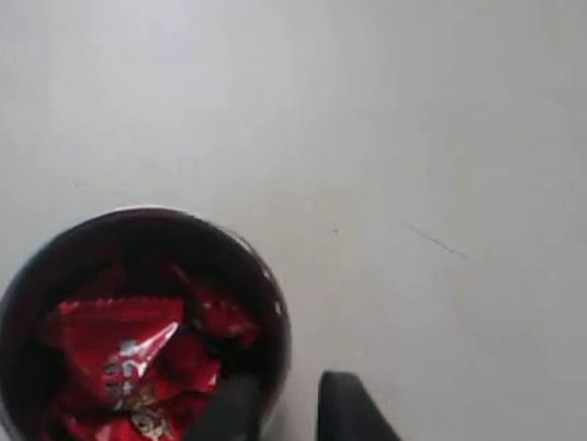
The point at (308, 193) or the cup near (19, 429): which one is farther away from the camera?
point at (308, 193)
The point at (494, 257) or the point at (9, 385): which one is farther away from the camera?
point at (494, 257)
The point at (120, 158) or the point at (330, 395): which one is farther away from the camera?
point at (120, 158)
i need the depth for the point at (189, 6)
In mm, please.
270
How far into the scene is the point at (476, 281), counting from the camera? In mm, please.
250
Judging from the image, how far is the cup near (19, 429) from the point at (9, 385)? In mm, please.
11
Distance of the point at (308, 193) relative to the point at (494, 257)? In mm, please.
72
